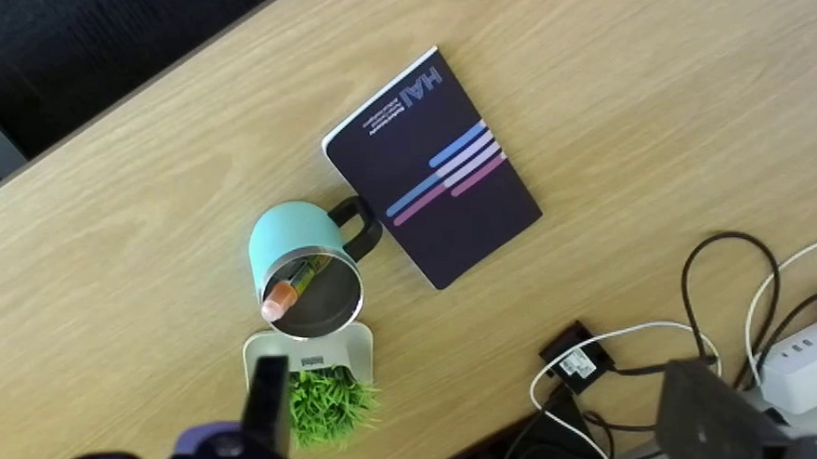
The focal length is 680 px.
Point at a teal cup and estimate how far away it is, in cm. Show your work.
Location: (296, 232)
Opposite edges: (312, 203), (322, 335)
Size in pixels = sqrt((322 - 312)^2 + (335 - 203)^2) = 132 px
Physical size ≈ 12.4 cm
Depth = focal length * physical size / size in pixels = 680 * 12.4 / 132 = 63.9 cm
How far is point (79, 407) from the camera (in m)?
0.729
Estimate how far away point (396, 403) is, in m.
0.816
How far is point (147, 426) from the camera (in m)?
0.762
